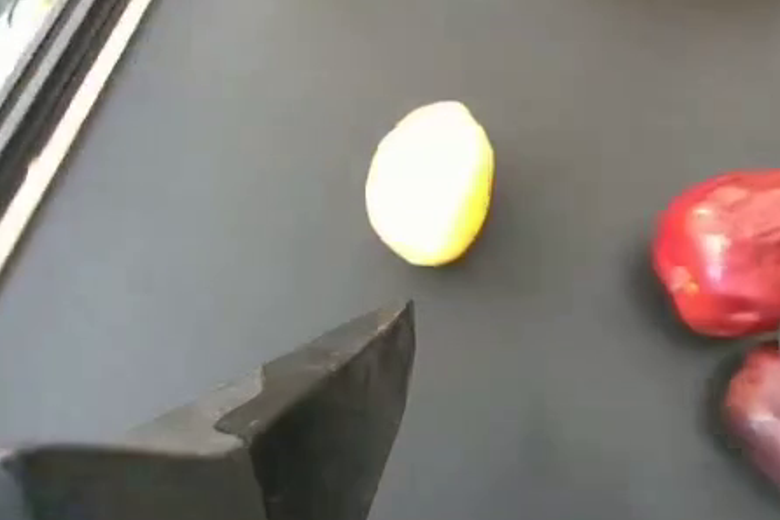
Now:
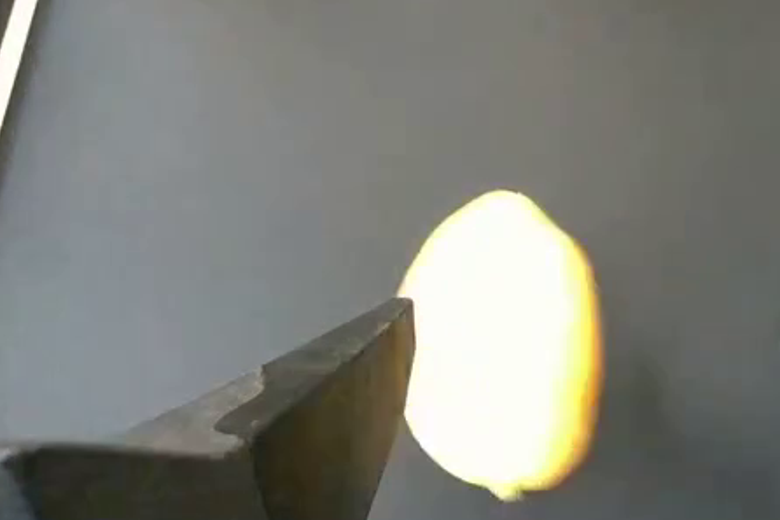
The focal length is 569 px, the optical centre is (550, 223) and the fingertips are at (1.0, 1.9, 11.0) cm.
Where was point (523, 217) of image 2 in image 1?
[459, 119]
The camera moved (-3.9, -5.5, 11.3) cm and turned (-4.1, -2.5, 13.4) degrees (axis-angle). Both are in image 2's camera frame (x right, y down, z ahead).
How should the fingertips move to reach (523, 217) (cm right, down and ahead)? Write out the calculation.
Same point in image 1: (459, 119)
Lens distortion: small
Corrected for the turn = (459, 119) rotated by (4.1, 2.5, -13.4) degrees = (456, 99)
Parallax in y = 99 - 217 = -118 px
Pixels from centre = 99 - 223 = -124 px
Depth = (focal length * move down - pixels from centre * move ahead) / parallax = (569 * (-5.5) - (-124) * 11.3) / (-118) = (-3129.5 - (-1401.2)) / (-118) = -1728.3 / (-118) = 14.6 cm
Right of the camera = (x - centre x) * depth / focal length = (523 - 550) * 14.6 / 569 = -0.7 cm
Down from the camera = (y - centre y) * depth / focal length = (217 - 223) * 14.6 / 569 = -0.2 cm
From the fingertips = (right, down, depth) - fingertips = (-0.7, -0.2, 14.6) - (1.0, 1.9, 11.0) = (-1.7, -2.1, 3.6) cm
Between the fingers? no
